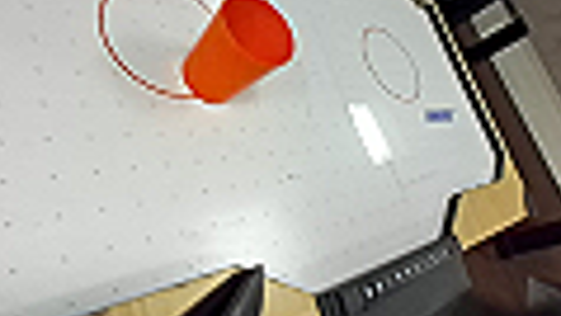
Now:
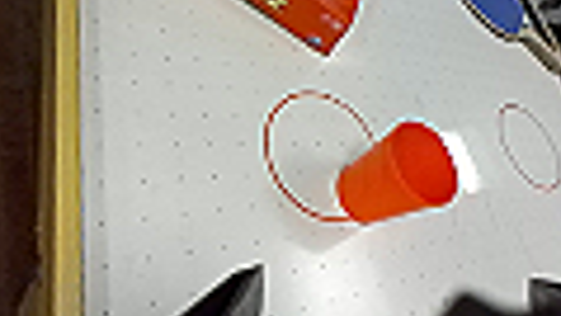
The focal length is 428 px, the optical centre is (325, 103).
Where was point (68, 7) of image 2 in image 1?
out of view
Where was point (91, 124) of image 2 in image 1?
out of view
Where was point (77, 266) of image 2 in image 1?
out of view
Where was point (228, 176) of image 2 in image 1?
[50, 40]
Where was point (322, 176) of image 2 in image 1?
[166, 56]
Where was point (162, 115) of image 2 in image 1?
out of view
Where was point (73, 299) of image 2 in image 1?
out of view
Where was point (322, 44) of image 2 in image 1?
out of view
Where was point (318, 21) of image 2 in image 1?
out of view
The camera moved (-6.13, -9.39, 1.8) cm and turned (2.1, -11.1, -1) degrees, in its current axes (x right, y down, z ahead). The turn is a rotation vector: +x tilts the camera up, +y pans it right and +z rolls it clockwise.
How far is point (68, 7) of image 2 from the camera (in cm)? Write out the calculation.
Same point in image 1: out of view, so can't triangulate
Estimated depth ≈ 30.3 cm
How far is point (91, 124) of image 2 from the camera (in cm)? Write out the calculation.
Same point in image 1: out of view, so can't triangulate
Estimated depth ≈ 29.3 cm
